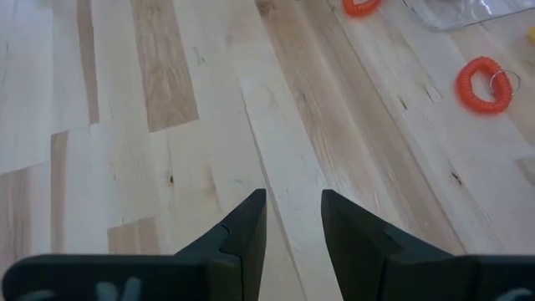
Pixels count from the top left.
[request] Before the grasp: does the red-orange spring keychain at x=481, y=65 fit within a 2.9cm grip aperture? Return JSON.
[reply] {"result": false}
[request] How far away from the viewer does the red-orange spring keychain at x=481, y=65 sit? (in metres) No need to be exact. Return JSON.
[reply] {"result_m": 0.25}
